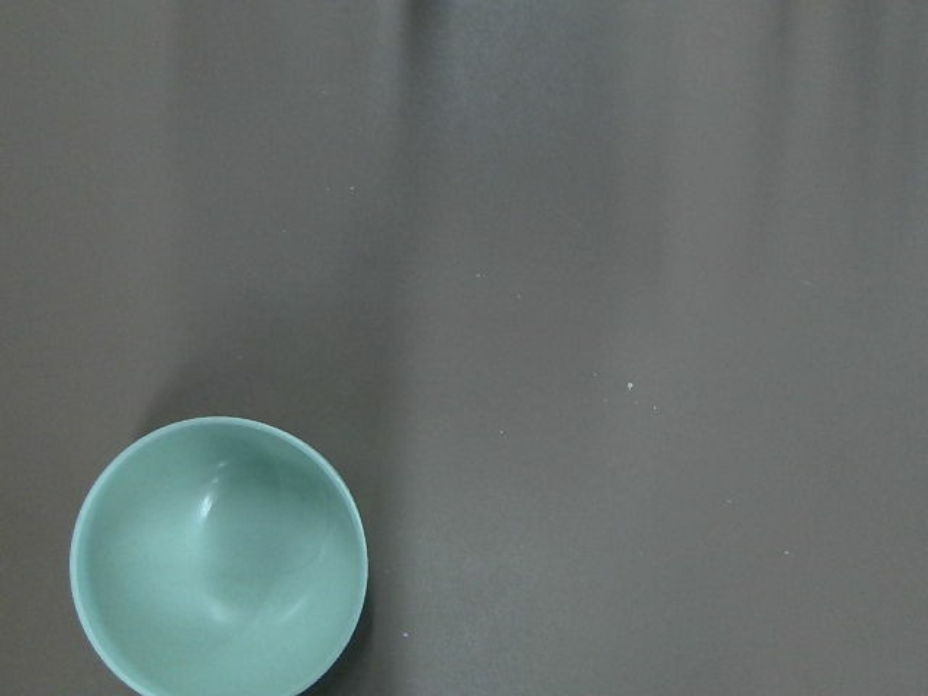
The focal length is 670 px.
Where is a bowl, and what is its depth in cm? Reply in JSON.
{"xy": [221, 550], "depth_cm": 35.5}
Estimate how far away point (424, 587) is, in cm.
35.8
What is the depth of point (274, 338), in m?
0.361
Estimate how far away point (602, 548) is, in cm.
35.7
